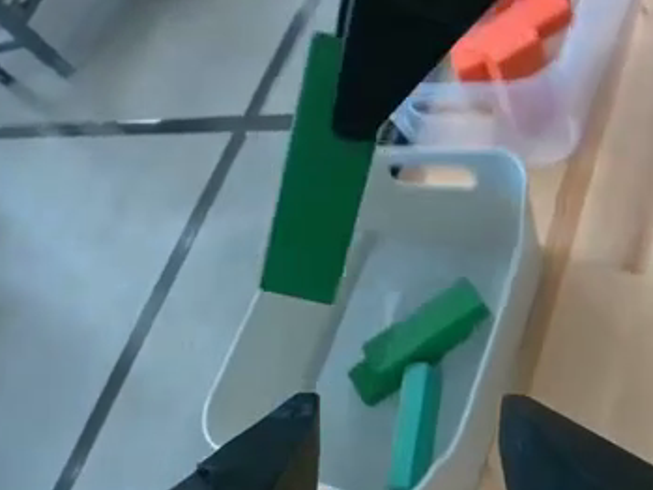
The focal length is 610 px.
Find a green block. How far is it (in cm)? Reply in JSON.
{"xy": [326, 172], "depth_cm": 17.4}
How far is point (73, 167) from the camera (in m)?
2.714
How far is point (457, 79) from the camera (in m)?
0.421
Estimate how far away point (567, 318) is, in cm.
34.9
